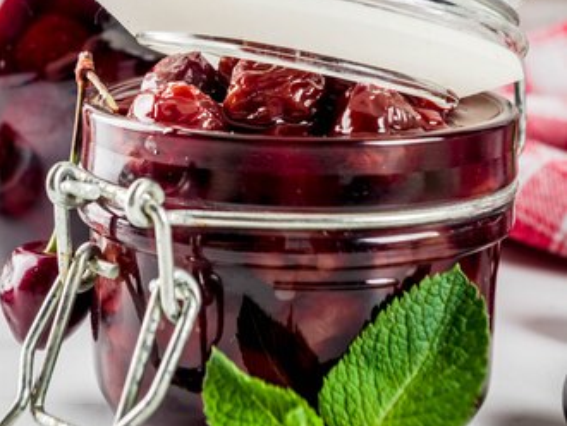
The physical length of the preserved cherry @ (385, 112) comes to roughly 1 in.
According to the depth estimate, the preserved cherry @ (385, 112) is 18 in from the camera.
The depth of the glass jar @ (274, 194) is 17 in.
